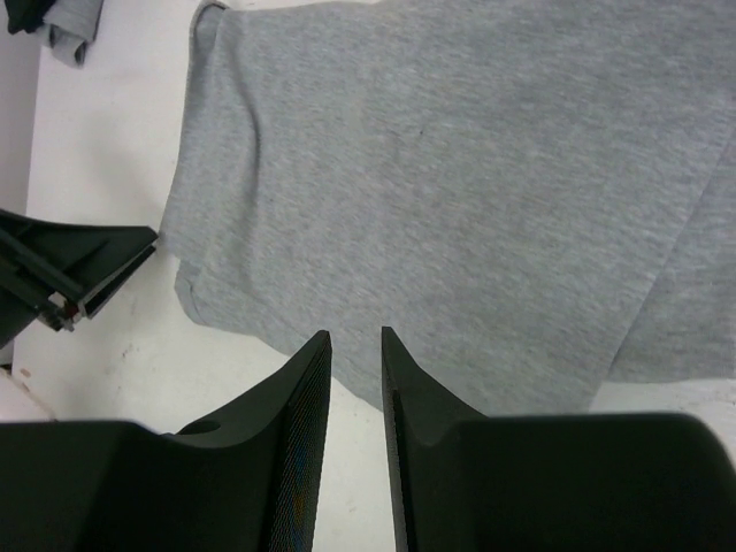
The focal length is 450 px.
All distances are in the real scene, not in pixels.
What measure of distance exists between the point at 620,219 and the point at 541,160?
4.6 cm

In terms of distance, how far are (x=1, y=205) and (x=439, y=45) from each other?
2.091ft

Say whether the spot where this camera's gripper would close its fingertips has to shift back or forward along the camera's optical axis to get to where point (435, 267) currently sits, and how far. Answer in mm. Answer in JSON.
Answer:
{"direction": "forward", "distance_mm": 100}

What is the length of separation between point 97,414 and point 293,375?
0.461 metres

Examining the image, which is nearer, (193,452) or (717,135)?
(193,452)

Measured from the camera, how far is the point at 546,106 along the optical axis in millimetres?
217

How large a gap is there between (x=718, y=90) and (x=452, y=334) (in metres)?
0.156

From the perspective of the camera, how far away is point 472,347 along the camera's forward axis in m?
0.237

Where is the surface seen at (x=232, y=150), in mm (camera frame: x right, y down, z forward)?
(-105, -100, 346)

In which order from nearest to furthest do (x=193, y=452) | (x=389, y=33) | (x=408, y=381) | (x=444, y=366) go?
(x=193, y=452)
(x=408, y=381)
(x=444, y=366)
(x=389, y=33)

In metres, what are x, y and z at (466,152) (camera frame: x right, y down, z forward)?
(0.051, -0.068, 0.240)

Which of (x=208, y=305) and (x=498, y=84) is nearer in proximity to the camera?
(x=498, y=84)

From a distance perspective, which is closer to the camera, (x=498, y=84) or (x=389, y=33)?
(x=498, y=84)

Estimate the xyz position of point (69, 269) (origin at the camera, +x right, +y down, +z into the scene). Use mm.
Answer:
(-220, -8, 328)

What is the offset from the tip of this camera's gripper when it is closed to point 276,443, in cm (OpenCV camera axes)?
(-1.2, 1.1, -6.5)

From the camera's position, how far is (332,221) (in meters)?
0.290

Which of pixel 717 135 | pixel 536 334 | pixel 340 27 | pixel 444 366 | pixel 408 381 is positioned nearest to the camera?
pixel 408 381

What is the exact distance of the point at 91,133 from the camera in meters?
0.479

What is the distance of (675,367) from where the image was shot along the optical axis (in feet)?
0.613

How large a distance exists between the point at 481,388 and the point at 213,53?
31.8 centimetres

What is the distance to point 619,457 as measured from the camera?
0.032 metres

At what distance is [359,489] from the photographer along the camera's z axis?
0.278 m

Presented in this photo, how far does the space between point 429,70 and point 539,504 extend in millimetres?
259

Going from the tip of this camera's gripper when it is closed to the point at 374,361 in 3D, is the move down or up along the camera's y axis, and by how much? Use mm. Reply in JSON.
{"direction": "down", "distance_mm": 30}

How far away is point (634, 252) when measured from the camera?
19.6 cm

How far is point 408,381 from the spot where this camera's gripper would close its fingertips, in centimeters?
4.7

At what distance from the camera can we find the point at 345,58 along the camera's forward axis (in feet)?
0.939
